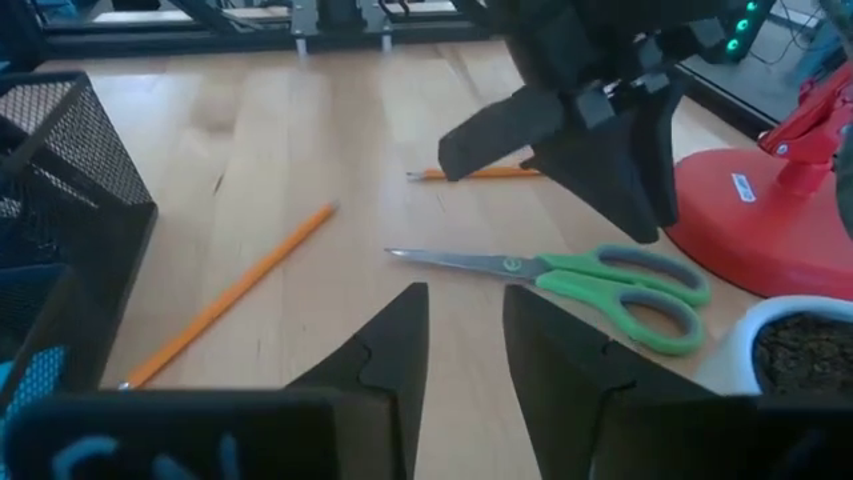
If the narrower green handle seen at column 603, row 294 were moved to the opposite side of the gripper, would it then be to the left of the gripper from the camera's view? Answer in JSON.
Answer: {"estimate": "yes"}
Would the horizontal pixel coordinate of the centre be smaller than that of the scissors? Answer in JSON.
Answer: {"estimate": "yes"}
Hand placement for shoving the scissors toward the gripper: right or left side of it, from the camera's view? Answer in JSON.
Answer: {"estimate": "right"}
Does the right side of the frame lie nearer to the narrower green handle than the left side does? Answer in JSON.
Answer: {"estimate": "yes"}
